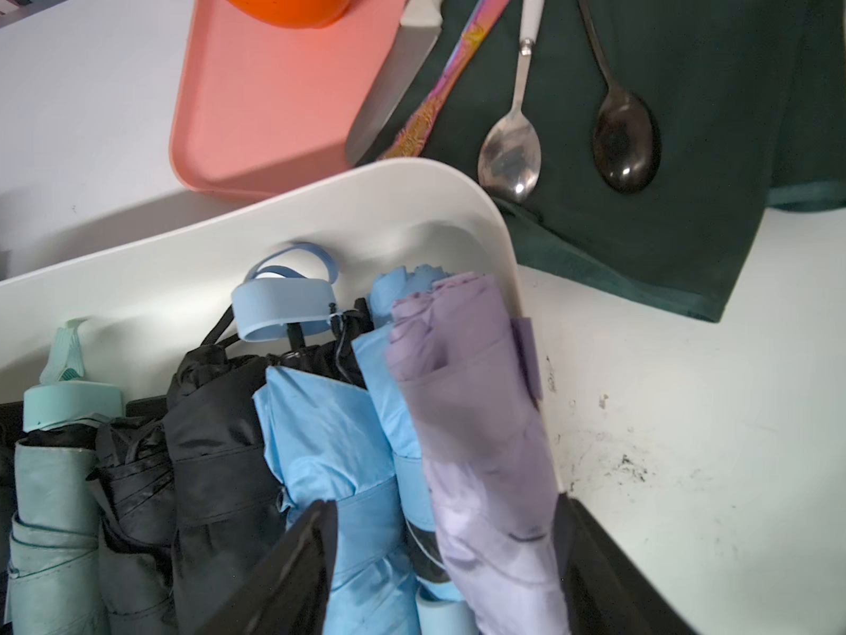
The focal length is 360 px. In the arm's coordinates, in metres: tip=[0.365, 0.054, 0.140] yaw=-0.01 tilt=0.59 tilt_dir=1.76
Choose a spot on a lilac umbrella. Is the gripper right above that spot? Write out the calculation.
Lilac umbrella: pixel (481, 440)
Going straight down, the gripper lands at: (454, 482)
Gap right in the picture ≈ 0.010 m
Gap up in the picture ≈ 0.013 m
Picture right, in the arm's axes = (cos(yaw), sin(yaw)) = (cos(-0.01), sin(-0.01)) = (1.000, -0.010)
Picture up, in the arm's axes = (-sin(yaw), cos(yaw)) = (0.010, 1.000)
Move = gap right × picture right + gap up × picture up = 0.010 × (1.000, -0.010) + 0.013 × (0.010, 1.000) = (0.010, 0.013) m
New position = tip + move = (0.365, 0.054) + (0.010, 0.013) = (0.375, 0.067) m
Distance to move = √(0.010² + 0.013²) = 0.016 m
Lined up (within 0.02 m)? 0.016 < 0.02, so yes
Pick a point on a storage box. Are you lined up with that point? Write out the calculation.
Storage box: pixel (208, 263)
Going straight down, the gripper lands at: (454, 482)
Gap right in the picture ≈ -0.153 m
Gap up in the picture ≈ 0.090 m
Picture right, in the arm's axes = (cos(yaw), sin(yaw)) = (cos(-0.01), sin(-0.01)) = (1.000, -0.010)
Picture up, in the arm's axes = (-sin(yaw), cos(yaw)) = (0.010, 1.000)
Move = gap right × picture right + gap up × picture up = -0.153 × (1.000, -0.010) + 0.090 × (0.010, 1.000) = (-0.152, 0.092) m
New position = tip + move = (0.365, 0.054) + (-0.152, 0.092) = (0.213, 0.146) m
Distance to move = √((-0.152)² + 0.092²) = 0.178 m
Lined up (within 0.02 m)? 0.178 ≥ 0.02, so no
